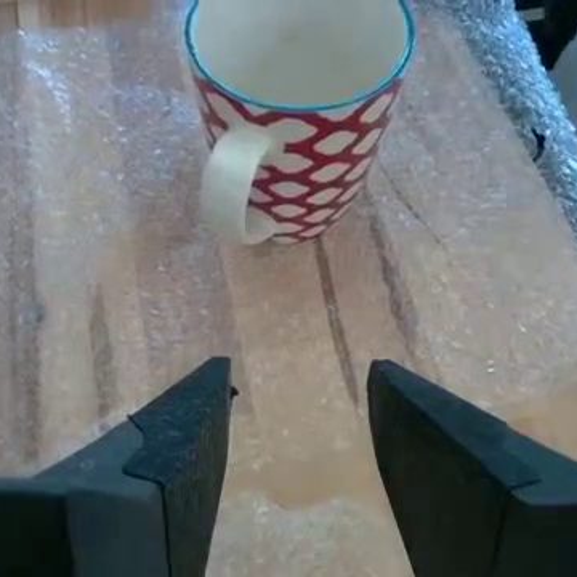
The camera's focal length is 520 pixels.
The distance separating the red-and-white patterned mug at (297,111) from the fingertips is 10.5 cm.
